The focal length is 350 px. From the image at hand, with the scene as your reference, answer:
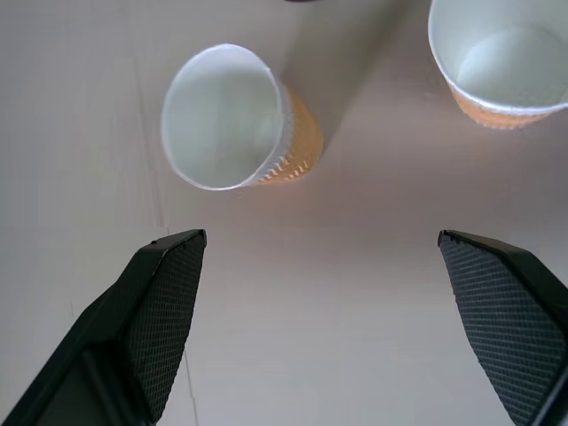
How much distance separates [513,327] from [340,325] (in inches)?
7.09

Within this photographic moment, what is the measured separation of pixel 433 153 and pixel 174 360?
19.2 cm

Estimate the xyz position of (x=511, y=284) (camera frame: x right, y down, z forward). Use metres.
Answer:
(0.047, 0.014, 0.071)

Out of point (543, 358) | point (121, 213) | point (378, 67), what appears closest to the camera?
point (543, 358)

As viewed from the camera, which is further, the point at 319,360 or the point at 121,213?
the point at 121,213

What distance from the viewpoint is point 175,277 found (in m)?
0.08

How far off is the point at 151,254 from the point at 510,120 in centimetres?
16.6

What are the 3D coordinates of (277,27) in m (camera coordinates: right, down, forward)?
(-0.005, -0.136, 0.251)

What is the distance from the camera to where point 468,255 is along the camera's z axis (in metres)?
0.09

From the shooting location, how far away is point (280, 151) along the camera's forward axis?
0.18m

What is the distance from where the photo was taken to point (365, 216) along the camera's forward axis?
0.765 feet

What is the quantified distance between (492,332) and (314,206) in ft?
0.57

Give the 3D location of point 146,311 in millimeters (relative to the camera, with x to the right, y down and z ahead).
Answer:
(-26, 18, 65)

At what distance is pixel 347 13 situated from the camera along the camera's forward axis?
0.23 m

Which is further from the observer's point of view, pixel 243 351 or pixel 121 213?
pixel 121 213

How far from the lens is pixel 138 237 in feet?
1.06

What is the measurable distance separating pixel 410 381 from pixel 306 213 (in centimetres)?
12.8

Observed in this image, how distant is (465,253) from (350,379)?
182 millimetres

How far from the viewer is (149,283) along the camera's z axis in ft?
0.22

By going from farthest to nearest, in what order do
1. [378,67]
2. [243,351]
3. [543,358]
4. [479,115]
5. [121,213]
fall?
[121,213]
[243,351]
[378,67]
[479,115]
[543,358]

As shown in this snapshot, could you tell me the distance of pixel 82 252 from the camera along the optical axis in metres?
0.36

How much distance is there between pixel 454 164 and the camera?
20.9 cm

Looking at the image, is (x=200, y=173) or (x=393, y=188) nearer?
(x=200, y=173)
